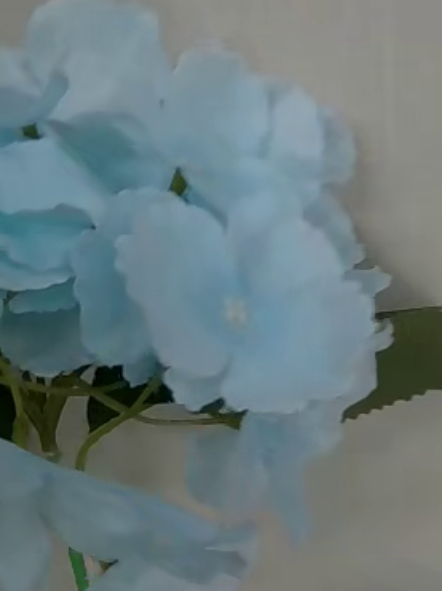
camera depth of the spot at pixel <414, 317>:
17.6 cm
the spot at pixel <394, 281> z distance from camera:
18.0 cm
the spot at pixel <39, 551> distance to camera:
11.2 cm
